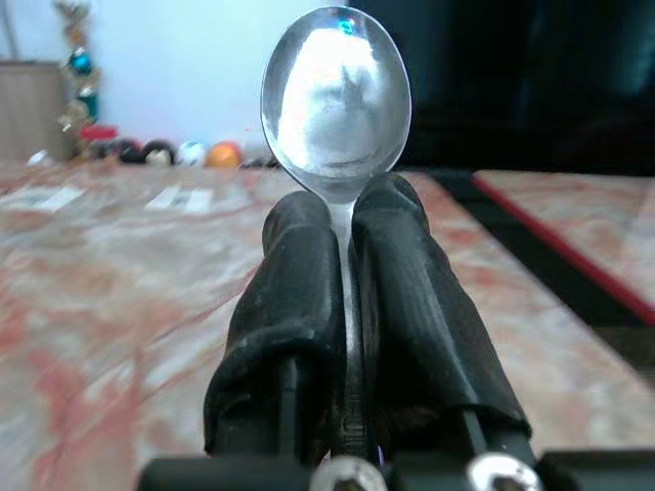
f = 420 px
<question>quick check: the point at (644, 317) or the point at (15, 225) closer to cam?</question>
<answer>point at (644, 317)</answer>
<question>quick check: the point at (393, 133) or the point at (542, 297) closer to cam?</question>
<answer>point at (393, 133)</answer>
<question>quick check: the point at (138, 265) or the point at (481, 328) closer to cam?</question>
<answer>point at (481, 328)</answer>
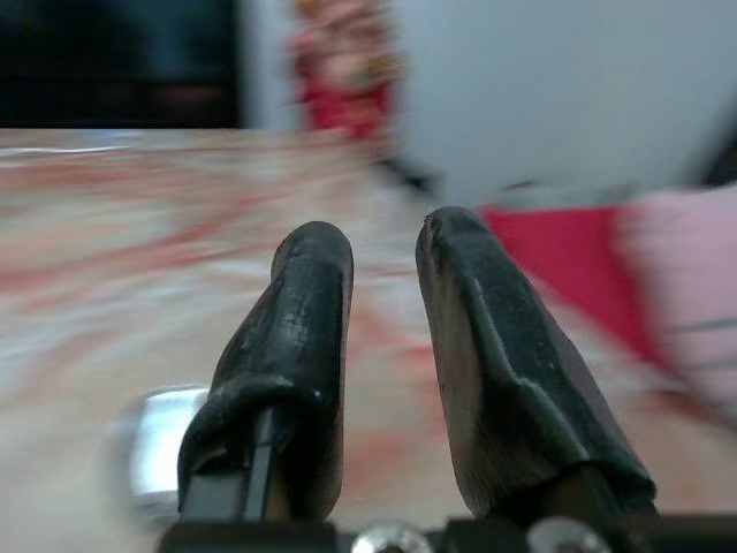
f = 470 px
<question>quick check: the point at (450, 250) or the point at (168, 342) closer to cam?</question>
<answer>point at (450, 250)</answer>
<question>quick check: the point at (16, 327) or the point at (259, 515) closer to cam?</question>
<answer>point at (259, 515)</answer>
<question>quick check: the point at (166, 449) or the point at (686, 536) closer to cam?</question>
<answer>point at (686, 536)</answer>
